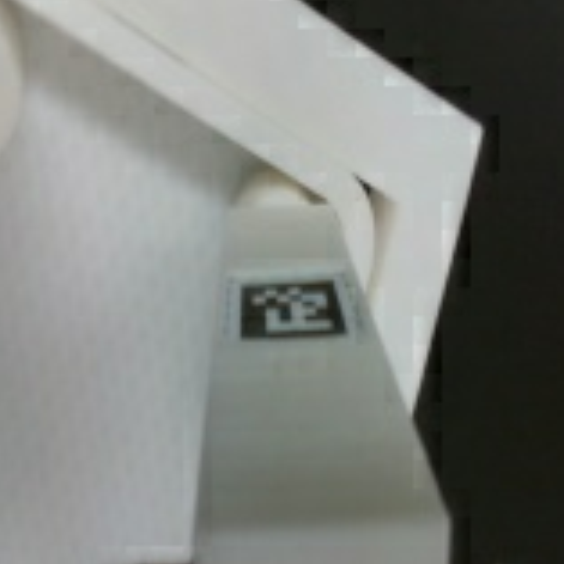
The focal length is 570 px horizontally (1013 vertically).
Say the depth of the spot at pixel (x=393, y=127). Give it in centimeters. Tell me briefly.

It's roughly 17.0 cm from the lens.

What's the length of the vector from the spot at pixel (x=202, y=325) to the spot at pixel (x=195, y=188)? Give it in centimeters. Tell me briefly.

Looks like 2.8 cm.

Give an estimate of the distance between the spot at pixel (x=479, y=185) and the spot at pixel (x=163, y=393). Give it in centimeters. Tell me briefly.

Just about 12.2 cm.

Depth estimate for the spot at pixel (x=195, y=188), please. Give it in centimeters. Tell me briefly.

19.4 cm from the camera.

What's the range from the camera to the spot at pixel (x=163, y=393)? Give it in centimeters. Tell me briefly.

Close to 20.4 cm.

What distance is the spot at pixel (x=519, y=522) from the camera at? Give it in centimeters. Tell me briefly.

22.7 cm from the camera.

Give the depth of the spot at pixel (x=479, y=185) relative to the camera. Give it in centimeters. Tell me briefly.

Maybe 20.6 cm.

